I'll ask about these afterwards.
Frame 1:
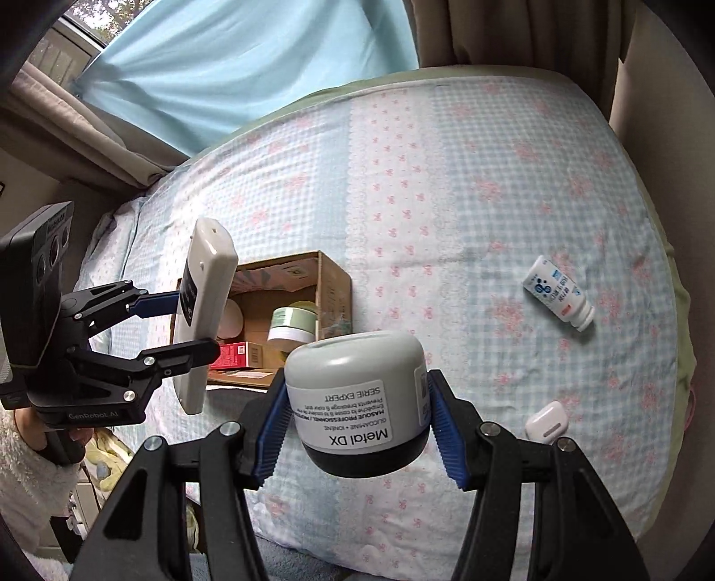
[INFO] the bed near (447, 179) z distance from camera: 39 centimetres
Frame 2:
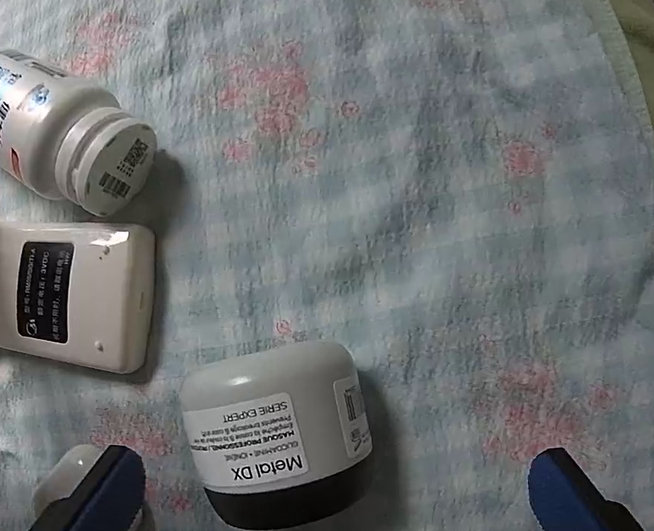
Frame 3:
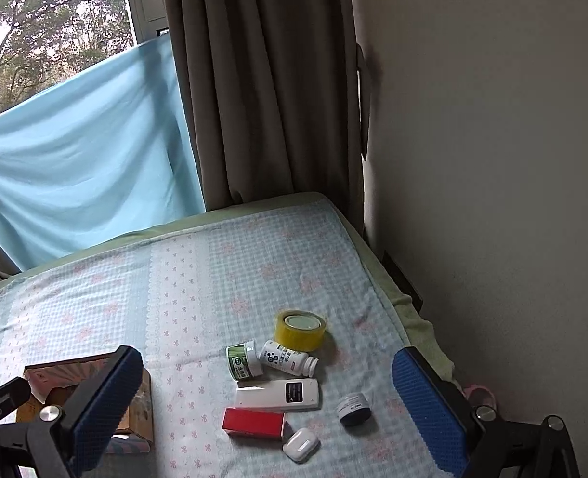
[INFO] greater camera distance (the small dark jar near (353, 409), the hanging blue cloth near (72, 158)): the hanging blue cloth
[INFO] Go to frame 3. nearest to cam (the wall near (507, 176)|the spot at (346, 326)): the wall near (507, 176)
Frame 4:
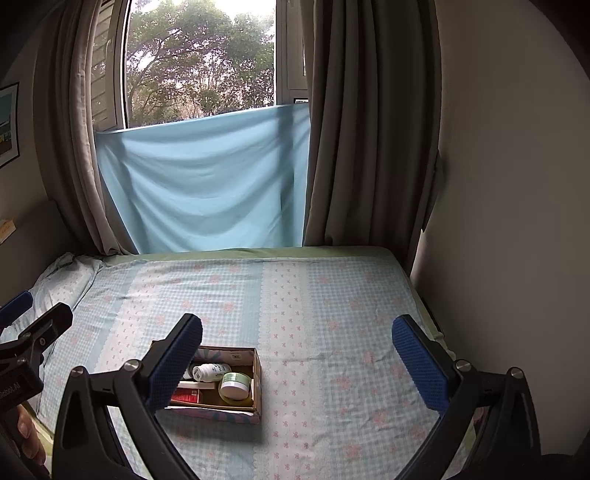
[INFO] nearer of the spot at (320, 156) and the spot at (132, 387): the spot at (132, 387)
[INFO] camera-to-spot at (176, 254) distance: 99 centimetres
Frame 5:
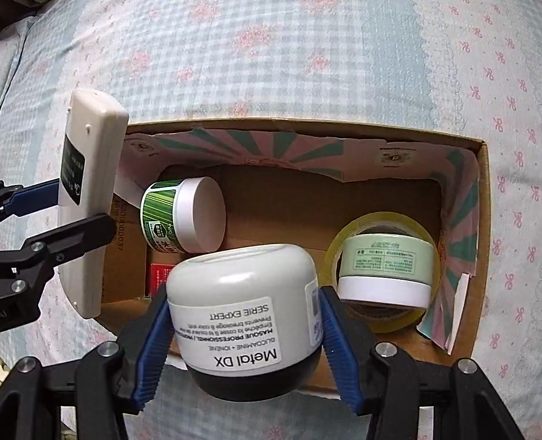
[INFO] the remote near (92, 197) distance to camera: 13 centimetres
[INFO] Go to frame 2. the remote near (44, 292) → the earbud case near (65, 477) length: 7 centimetres
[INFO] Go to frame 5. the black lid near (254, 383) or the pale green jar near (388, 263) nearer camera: the black lid
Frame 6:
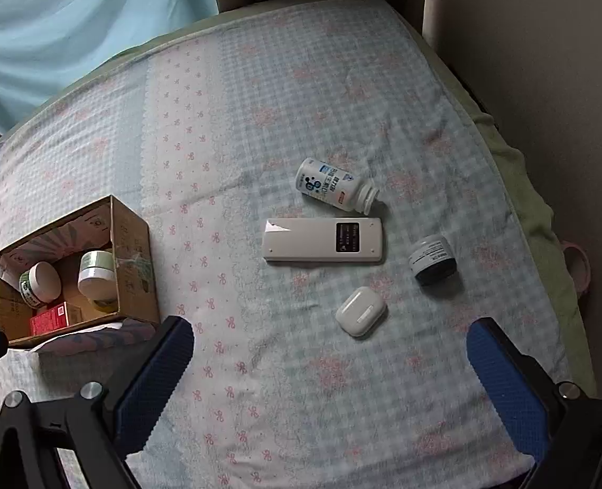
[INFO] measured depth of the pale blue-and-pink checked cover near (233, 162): 49 centimetres
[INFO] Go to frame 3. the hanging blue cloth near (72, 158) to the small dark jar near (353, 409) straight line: 122 centimetres
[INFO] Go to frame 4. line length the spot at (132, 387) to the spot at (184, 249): 135 centimetres
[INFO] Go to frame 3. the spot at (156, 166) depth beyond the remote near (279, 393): 56 centimetres
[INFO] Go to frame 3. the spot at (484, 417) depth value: 6 centimetres
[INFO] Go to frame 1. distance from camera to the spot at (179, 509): 5 centimetres
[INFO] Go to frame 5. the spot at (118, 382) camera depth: 6 centimetres
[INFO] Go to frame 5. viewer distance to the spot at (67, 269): 17 centimetres
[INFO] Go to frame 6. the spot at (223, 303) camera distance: 42 centimetres
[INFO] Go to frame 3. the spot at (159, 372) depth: 53 centimetres
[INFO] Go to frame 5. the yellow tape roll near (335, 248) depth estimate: 22 centimetres
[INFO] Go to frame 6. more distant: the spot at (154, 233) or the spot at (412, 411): the spot at (154, 233)
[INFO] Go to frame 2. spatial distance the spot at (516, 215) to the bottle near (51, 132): 17 centimetres
